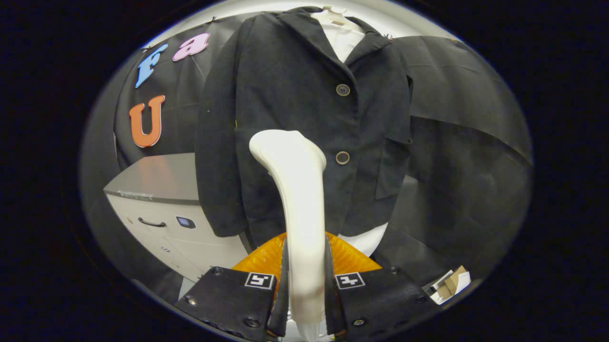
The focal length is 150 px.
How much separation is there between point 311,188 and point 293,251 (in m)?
0.058

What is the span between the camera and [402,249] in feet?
2.538

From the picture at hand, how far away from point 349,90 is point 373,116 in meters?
0.069

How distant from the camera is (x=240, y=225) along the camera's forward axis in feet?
0.715

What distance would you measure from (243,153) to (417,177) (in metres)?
0.864

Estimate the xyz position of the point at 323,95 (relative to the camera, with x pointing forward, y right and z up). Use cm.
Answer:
(19.4, 2.2, 13.0)

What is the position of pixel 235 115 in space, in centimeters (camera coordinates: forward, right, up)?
(17.3, -9.7, 8.9)

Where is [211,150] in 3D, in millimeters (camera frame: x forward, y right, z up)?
(170, -129, 34)

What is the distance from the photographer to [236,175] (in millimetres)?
199

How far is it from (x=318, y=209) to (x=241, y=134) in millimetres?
146

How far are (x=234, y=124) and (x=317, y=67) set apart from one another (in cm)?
15.4

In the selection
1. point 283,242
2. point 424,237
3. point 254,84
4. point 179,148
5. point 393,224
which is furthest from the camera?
point 393,224

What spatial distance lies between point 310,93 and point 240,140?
0.122m

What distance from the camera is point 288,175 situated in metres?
0.123

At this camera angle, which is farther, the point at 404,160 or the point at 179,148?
the point at 179,148

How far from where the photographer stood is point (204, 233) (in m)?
0.235

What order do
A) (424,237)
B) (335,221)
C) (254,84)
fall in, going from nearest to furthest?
1. (254,84)
2. (335,221)
3. (424,237)

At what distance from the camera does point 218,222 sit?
0.637 ft

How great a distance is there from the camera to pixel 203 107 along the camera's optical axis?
15.0 centimetres

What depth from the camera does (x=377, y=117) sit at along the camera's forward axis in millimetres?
234

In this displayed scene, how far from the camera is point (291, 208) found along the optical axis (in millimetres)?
116

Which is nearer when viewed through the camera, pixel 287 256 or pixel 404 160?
pixel 287 256

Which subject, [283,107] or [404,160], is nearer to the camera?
[283,107]
